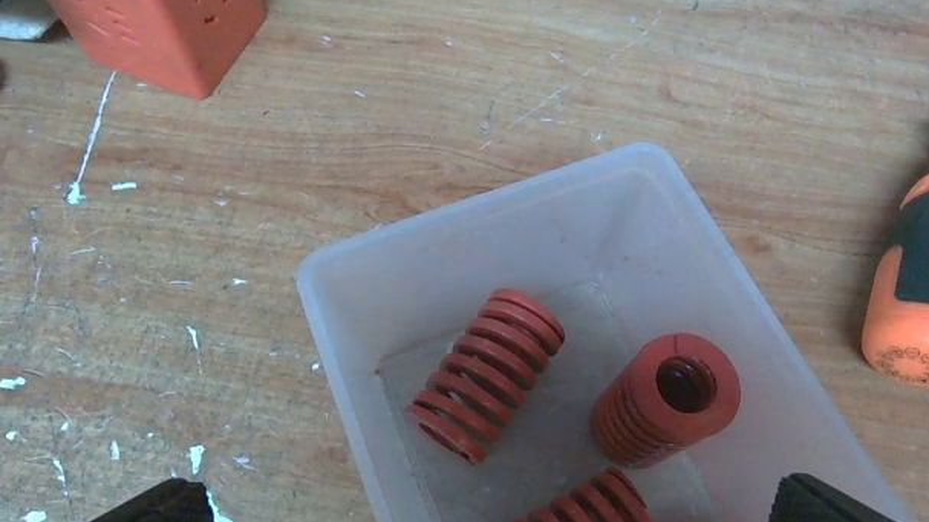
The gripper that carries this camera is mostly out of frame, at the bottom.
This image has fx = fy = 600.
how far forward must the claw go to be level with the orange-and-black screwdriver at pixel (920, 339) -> 0.098 metres
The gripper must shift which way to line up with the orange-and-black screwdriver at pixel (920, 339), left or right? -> right
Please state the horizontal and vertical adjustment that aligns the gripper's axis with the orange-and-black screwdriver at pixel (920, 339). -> right 0.139 metres, then down 0.025 metres
